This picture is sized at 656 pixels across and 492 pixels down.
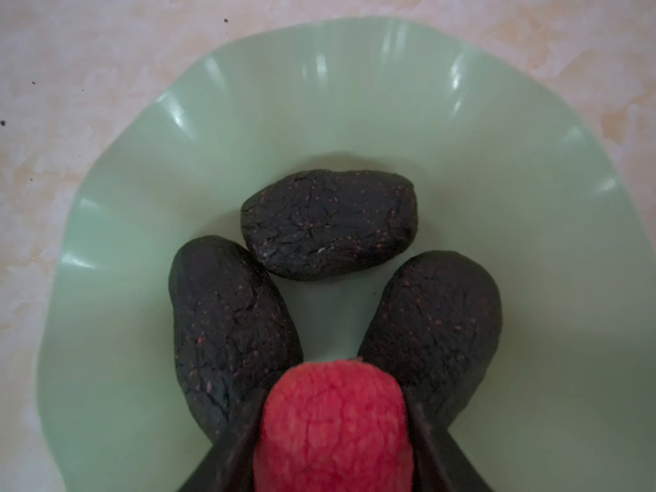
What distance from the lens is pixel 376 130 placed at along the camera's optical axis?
0.447 ft

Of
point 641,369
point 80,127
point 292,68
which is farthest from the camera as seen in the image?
point 80,127

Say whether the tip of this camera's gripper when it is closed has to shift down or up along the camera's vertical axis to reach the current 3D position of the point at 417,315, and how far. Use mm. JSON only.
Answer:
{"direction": "up", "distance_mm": 24}

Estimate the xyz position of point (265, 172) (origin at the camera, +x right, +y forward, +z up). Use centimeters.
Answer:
(-3.3, 14.7, 3.7)

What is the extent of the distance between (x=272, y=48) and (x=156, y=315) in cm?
12.5

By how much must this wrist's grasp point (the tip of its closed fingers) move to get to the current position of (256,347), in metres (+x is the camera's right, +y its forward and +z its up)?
(-0.029, 0.016, 0.013)

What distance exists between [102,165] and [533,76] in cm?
23.8

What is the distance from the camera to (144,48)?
0.20 m

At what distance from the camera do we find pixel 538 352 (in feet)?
0.37

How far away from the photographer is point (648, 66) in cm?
16.6

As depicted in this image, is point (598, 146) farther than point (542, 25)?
No

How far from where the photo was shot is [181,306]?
117 millimetres

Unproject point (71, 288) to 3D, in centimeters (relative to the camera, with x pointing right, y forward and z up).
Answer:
(-10.7, 11.7, -1.7)

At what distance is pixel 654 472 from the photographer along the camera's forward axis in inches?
3.33

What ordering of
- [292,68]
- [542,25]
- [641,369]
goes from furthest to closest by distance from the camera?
[542,25] → [292,68] → [641,369]

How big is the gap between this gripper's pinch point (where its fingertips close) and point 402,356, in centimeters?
3.3

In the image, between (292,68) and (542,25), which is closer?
(292,68)

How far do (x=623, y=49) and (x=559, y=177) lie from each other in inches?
5.69

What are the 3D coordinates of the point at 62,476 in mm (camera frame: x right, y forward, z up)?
(-96, 101, -78)

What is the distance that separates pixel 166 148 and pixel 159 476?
0.13m

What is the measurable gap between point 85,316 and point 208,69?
0.359ft

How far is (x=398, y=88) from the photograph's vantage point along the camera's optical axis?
0.407 ft

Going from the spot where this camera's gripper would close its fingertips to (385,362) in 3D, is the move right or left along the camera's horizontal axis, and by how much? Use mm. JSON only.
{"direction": "right", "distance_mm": 23}

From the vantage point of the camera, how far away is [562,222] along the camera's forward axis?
10.9 cm

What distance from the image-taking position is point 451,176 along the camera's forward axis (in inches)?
5.26

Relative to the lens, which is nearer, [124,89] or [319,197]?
[319,197]

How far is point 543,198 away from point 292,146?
0.376 ft
